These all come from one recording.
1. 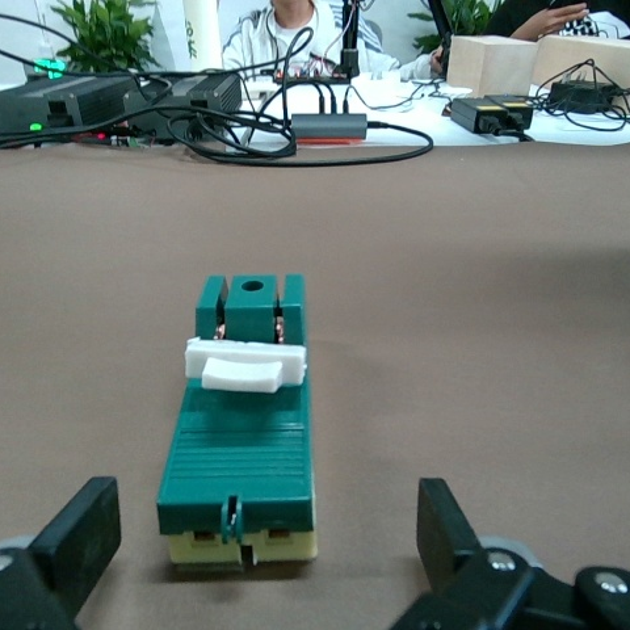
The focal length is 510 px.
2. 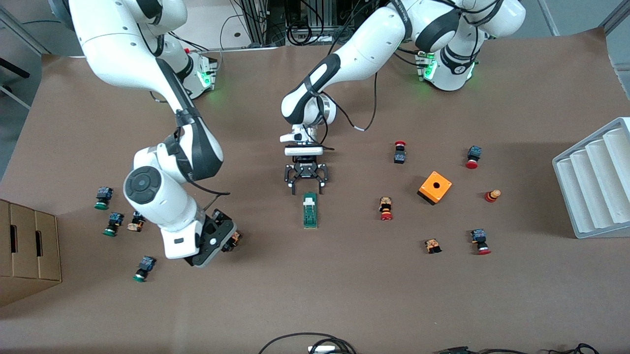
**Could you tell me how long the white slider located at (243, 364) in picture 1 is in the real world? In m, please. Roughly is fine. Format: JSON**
{"result_m": 0.04}

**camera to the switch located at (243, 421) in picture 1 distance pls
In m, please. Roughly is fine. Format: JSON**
{"result_m": 0.16}

